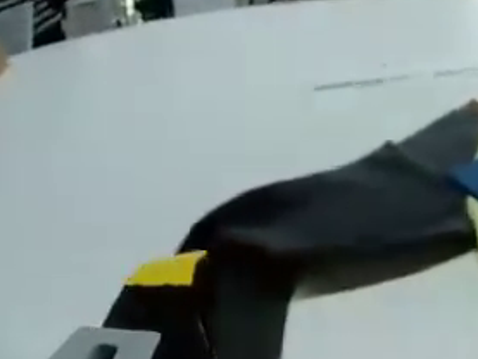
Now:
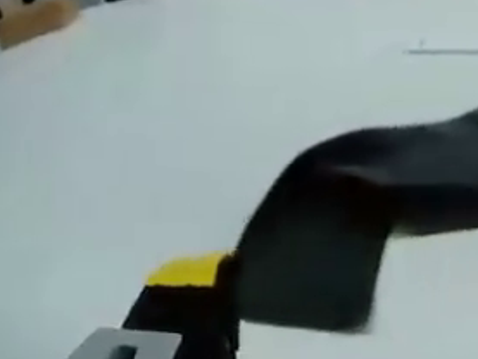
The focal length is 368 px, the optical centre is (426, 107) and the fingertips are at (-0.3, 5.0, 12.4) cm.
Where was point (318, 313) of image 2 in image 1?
out of view
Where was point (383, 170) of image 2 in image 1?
[281, 231]
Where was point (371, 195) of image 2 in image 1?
[268, 263]
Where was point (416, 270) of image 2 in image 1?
[323, 330]
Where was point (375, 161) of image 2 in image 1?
[273, 221]
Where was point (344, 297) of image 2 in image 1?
out of view
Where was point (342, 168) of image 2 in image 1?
[242, 231]
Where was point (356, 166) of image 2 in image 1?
[255, 229]
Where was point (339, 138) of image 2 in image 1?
[241, 197]
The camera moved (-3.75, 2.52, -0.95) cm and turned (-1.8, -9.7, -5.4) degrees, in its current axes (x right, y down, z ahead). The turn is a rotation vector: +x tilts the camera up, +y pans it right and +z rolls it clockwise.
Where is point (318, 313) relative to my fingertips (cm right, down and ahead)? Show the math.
Match in image 1: out of view, so can't triangulate
Depth by eye ≈ 17.4 cm
Right of the camera ≈ -6.0 cm
Down from the camera ≈ 11.4 cm
From the fingertips = (right, down, depth) - fingertips = (-6.0, 11.4, 17.4) - (-0.3, 5.0, 12.4) = (-5.7, 6.4, 5.0) cm
Between the fingers? no
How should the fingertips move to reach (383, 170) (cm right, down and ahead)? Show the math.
Match in image 1: (281, 231)
Lens distortion: too large to triangulate
Depth by eye ≈ 26.0 cm
Right of the camera = (x - centre x) × depth / focal length = (383 - 426) × 26.0 / 368 = -3.0 cm
Down from the camera = (y - centre y) × depth / focal length = (170 - 107) × 26.0 / 368 = 4.5 cm
From the fingertips = (right, down, depth) - fingertips = (-3.0, 4.5, 26.0) - (-0.3, 5.0, 12.4) = (-2.7, -0.5, 13.6) cm
Between the fingers? no
